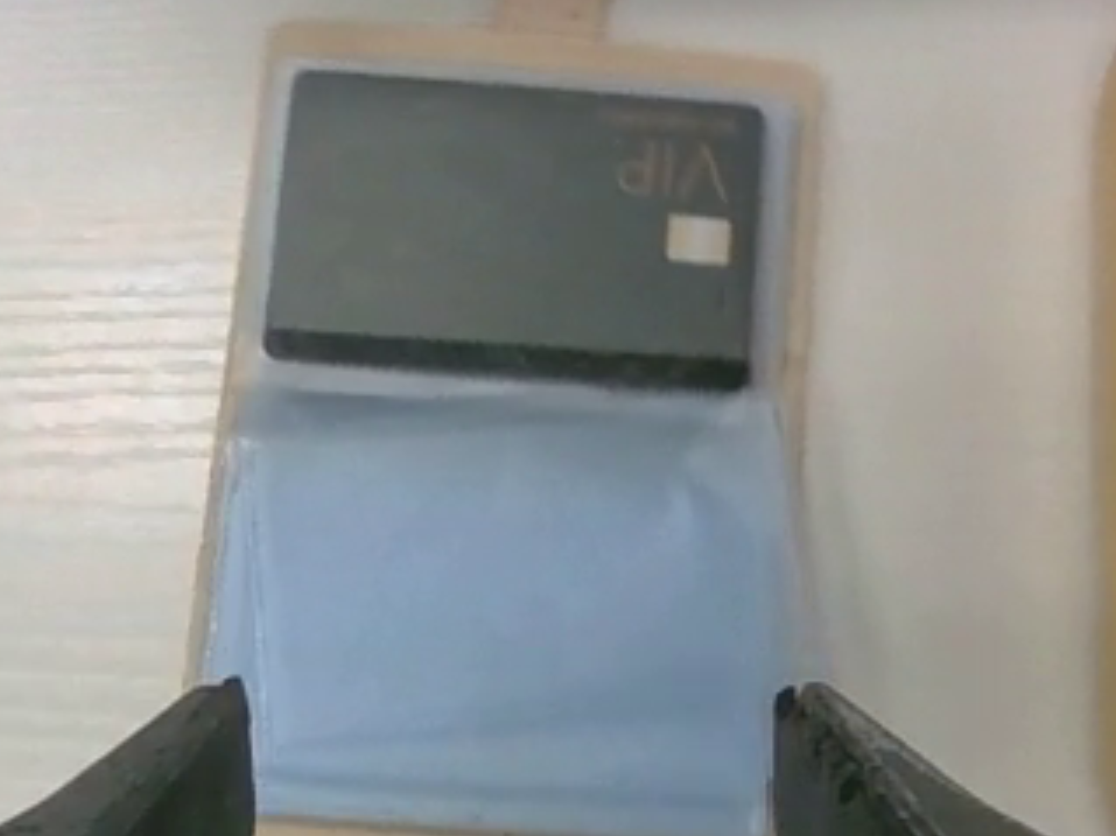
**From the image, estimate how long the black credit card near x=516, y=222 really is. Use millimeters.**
88 millimeters.

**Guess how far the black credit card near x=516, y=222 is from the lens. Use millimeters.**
273 millimeters.

